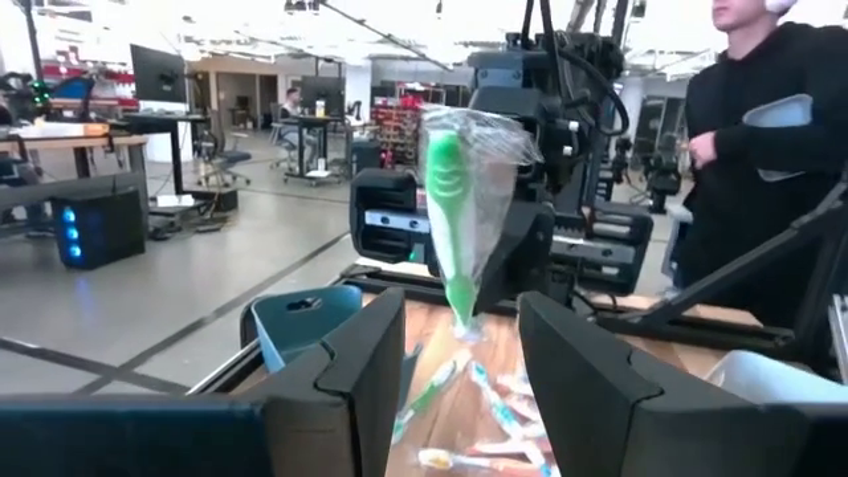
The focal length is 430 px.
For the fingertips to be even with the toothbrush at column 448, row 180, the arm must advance 3.2 cm.
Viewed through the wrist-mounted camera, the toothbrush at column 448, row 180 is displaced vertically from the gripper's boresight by 2.8 cm up.
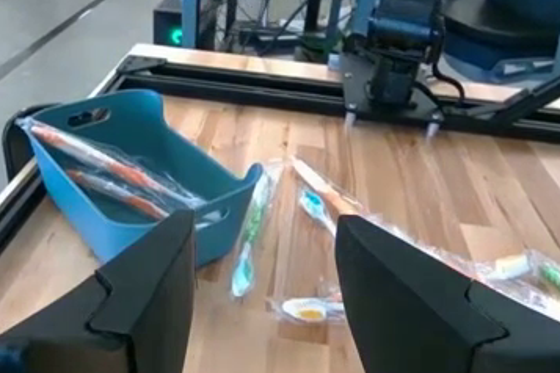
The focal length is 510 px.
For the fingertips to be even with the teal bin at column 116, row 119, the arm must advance 41.2 cm.
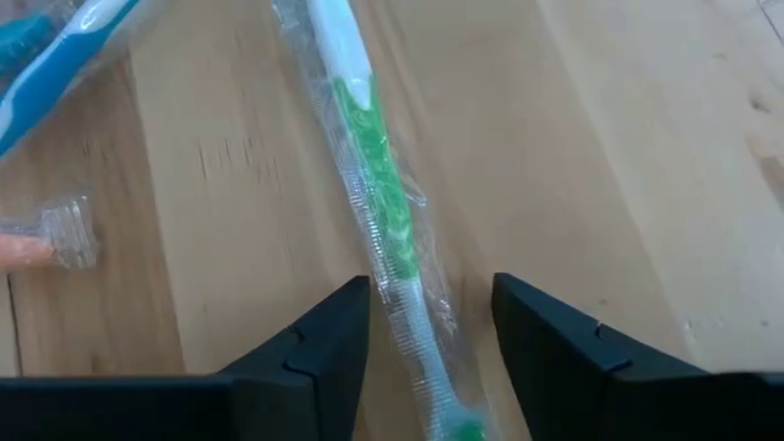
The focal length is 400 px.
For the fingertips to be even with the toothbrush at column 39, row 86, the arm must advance 2.1 cm.
